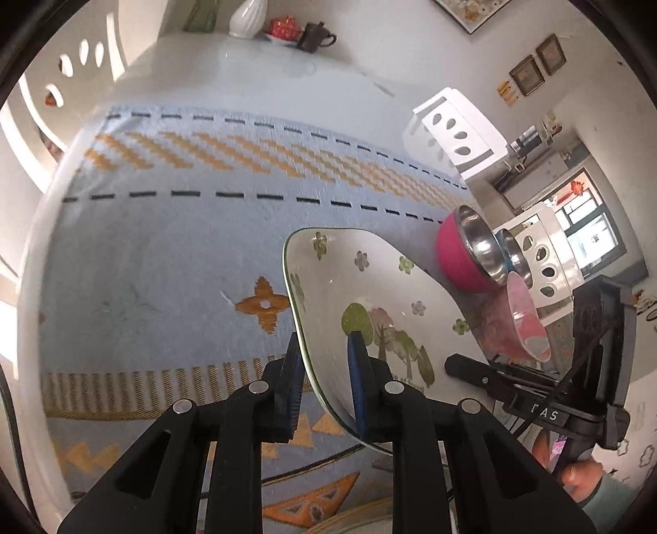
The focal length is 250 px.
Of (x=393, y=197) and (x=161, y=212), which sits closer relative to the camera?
(x=161, y=212)

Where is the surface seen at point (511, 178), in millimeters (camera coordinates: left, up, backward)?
(-3518, 1812, -3591)

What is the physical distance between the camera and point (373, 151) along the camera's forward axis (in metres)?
0.368

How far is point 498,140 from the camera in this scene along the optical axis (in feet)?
1.794

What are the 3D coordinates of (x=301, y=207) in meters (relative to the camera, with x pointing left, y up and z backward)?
(0.024, 0.064, -0.237)

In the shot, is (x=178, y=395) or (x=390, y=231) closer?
(x=178, y=395)

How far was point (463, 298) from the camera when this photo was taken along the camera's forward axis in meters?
0.310

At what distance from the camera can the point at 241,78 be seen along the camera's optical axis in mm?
307

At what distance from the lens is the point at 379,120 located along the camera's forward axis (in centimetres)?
45.7

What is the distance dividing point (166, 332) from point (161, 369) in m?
0.024

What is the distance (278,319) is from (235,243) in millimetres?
68

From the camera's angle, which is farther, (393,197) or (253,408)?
(393,197)

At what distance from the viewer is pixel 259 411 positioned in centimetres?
6.9

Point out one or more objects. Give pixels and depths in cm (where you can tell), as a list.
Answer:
- blue patterned cloth [172,246]: 16.1 cm
- white table [255,74]: 33.2 cm
- white square plate [369,296]

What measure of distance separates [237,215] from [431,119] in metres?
0.852

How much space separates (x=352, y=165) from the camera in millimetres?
316

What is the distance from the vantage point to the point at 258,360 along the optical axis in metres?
0.160
